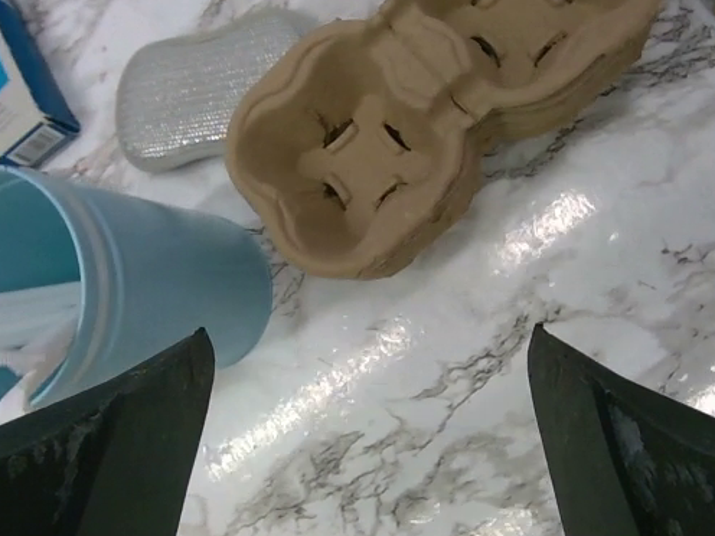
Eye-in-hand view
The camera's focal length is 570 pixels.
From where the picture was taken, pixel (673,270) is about 297 millimetres away.
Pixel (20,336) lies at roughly 280 millimetres from the camera.
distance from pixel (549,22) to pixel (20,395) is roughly 284 millimetres
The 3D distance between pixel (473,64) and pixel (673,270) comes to 160 millimetres.
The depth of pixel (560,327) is 315 millimetres.
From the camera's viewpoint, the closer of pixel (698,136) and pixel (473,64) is pixel (473,64).
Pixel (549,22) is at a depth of 272 millimetres.
